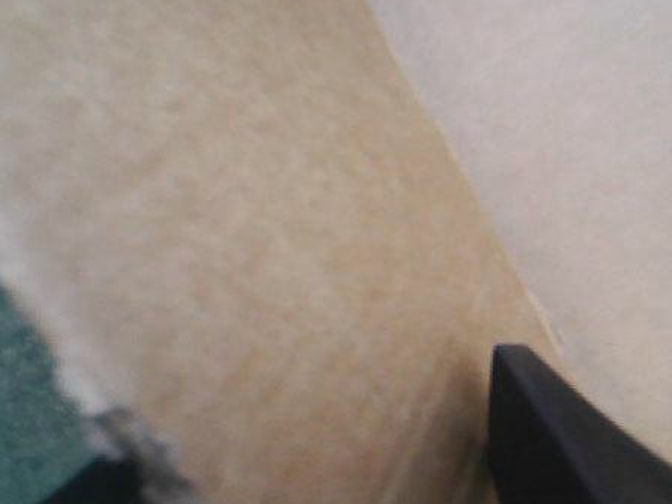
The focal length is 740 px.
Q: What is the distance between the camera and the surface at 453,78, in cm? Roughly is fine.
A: 17 cm.
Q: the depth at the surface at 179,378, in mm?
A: It's roughly 79 mm from the lens.
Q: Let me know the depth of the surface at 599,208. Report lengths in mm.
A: The camera is 179 mm from the surface at 599,208.
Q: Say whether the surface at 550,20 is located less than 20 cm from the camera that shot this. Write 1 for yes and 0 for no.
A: 1
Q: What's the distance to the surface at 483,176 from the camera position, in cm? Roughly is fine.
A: The depth is 18 cm.
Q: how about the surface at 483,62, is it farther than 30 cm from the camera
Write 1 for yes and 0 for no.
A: 0
